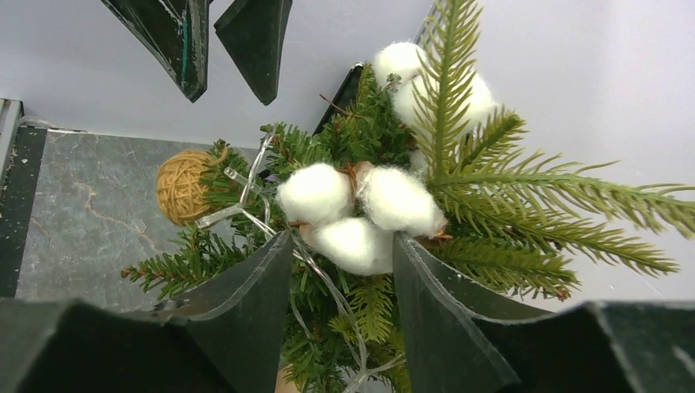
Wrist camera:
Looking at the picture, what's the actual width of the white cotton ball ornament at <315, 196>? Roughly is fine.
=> 3 centimetres.
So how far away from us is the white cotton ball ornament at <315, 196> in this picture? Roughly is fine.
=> 14 centimetres.
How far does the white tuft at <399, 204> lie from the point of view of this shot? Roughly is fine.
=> 13 centimetres.
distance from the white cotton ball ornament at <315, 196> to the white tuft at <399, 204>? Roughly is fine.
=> 3 centimetres.
